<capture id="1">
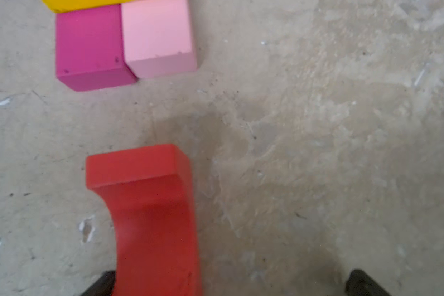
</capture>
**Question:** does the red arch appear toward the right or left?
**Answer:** left

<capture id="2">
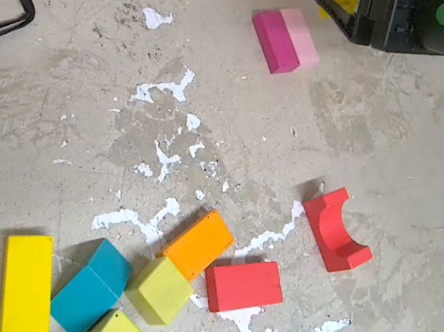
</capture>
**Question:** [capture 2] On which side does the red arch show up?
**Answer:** right

